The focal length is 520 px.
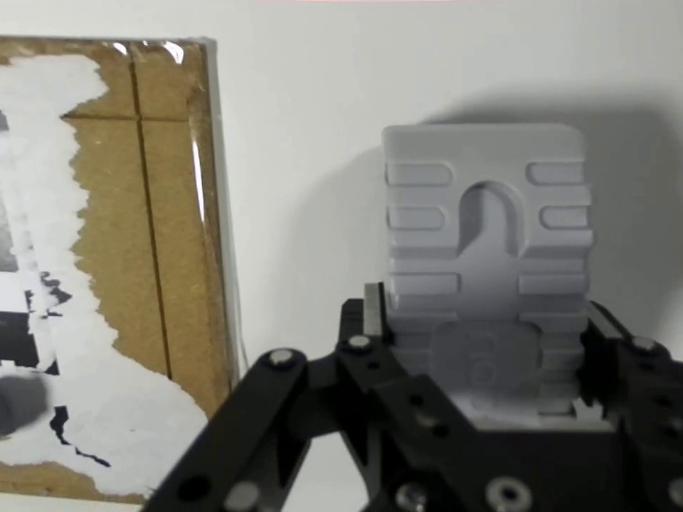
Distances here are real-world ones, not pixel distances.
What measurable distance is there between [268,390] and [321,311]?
10.3 cm

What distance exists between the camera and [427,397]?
9.8cm

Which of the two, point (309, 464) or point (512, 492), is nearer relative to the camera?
point (512, 492)

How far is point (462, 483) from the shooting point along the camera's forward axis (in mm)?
76

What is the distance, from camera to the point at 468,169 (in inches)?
5.06

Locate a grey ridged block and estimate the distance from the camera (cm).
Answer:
(486, 263), 13.0 cm

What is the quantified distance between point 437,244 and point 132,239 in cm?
13.2

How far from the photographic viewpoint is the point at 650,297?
187mm

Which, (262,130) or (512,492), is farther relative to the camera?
(262,130)

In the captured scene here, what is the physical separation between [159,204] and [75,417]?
0.112m

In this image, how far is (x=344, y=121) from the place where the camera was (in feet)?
0.603

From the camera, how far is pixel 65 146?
0.201 metres

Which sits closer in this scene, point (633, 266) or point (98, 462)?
point (633, 266)

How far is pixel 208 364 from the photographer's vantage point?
0.223 meters

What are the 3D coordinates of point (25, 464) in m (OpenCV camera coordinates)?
(-0.148, 0.098, 0.257)

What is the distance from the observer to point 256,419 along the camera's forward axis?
0.099 meters

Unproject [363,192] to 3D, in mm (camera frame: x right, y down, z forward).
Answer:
(9, -24, 191)

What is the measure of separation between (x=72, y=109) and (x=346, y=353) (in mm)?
144
